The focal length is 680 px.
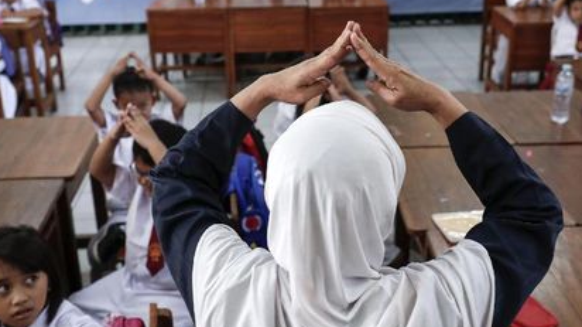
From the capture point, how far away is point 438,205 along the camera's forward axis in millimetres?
2132

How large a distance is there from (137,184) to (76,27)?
638 cm

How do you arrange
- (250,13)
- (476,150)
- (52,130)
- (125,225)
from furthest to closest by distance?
(250,13)
(52,130)
(125,225)
(476,150)

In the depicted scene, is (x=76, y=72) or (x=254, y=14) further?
(x=76, y=72)

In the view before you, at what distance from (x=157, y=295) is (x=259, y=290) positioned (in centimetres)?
132

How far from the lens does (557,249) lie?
1.79 metres

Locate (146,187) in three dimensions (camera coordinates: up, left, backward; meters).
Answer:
(-0.08, 0.46, -2.20)

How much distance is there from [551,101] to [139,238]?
2032 millimetres

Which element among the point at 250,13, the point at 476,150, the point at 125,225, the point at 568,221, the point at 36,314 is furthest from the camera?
the point at 250,13

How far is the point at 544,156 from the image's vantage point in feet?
8.22

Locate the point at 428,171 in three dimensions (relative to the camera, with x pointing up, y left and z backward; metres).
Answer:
(-0.03, -0.49, -2.39)

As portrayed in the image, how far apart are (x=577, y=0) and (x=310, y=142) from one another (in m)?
4.34

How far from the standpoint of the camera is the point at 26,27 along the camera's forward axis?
488cm

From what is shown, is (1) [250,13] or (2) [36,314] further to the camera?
(1) [250,13]

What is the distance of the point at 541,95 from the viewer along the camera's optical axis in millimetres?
3235

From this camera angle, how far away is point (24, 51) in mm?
5057

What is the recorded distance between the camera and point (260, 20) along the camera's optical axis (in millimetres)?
5490

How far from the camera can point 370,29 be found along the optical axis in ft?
17.8

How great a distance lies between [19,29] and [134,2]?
11.2ft

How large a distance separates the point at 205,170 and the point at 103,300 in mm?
1159

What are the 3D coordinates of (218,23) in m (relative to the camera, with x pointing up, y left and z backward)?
(1.12, 0.58, -5.49)

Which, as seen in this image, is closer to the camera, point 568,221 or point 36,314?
point 36,314

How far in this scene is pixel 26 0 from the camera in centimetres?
564
